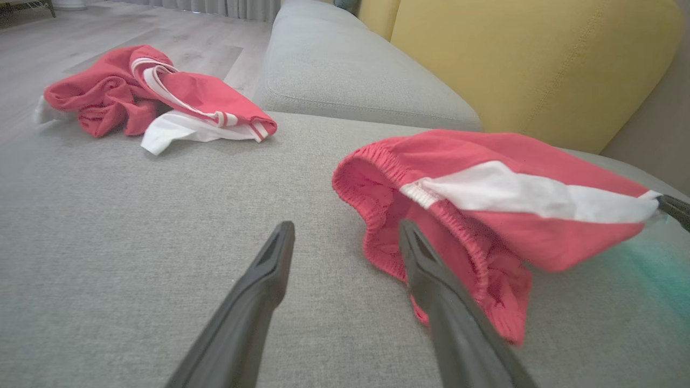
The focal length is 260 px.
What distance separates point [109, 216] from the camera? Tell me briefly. I'd estimate 18.4 centimeters.
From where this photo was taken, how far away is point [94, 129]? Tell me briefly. Roughly 25.4 centimeters from the viewpoint.
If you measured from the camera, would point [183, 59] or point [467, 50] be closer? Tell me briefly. Point [467, 50], it seems.
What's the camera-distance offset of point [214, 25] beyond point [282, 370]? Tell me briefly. I'd say 236.6 centimeters.
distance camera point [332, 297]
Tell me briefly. Around 16.8 centimeters.
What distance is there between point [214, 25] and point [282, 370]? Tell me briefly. Around 324.8 centimeters, point to point.
